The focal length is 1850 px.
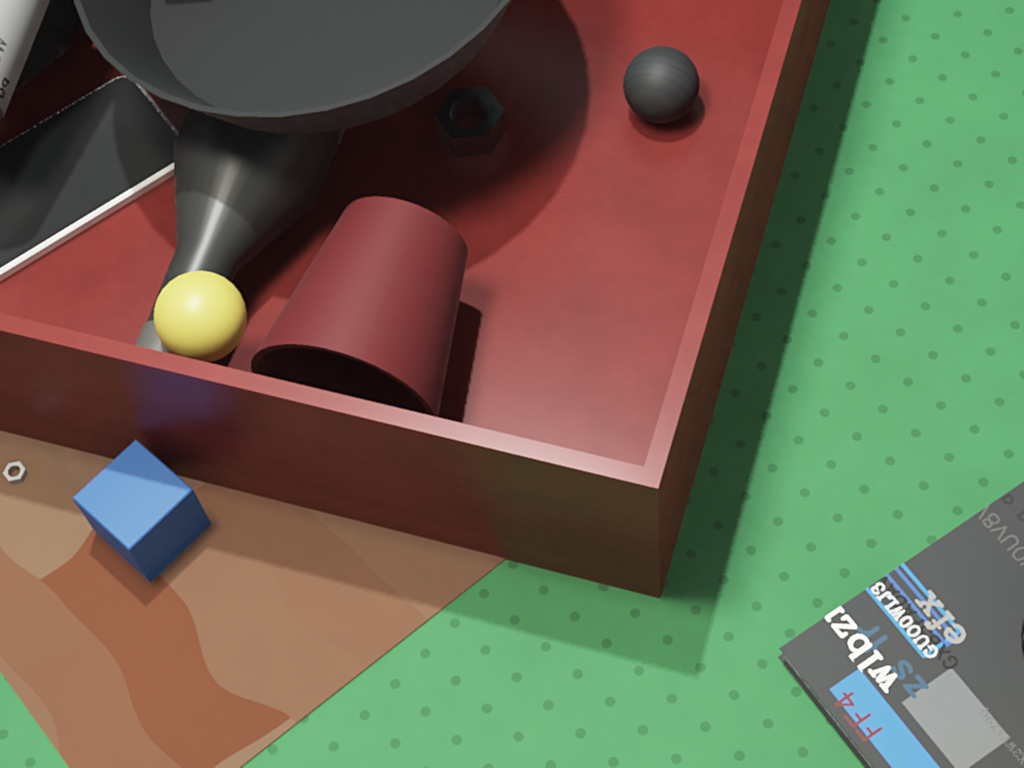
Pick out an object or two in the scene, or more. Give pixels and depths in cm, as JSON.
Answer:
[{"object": "ball", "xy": [661, 84], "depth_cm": 94.9}]

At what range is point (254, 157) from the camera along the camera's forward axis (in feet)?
2.972

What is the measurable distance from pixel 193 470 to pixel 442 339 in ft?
0.458

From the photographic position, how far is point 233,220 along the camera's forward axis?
90.5 centimetres

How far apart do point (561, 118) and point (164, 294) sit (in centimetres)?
25.0

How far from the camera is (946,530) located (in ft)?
2.829

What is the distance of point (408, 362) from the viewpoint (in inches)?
32.96

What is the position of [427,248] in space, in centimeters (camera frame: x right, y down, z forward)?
(-4.0, -6.3, 86.8)

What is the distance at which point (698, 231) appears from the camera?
947 millimetres

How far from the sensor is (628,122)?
983mm

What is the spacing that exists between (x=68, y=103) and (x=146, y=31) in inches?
4.10

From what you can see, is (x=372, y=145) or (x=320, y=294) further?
(x=372, y=145)

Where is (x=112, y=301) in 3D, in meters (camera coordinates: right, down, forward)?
(-0.206, -0.042, 0.955)

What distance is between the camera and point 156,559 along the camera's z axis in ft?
2.854

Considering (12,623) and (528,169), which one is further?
(528,169)

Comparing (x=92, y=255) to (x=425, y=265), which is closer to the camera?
(x=425, y=265)

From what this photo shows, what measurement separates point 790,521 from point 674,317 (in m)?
0.122

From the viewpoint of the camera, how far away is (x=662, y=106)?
3.130 ft
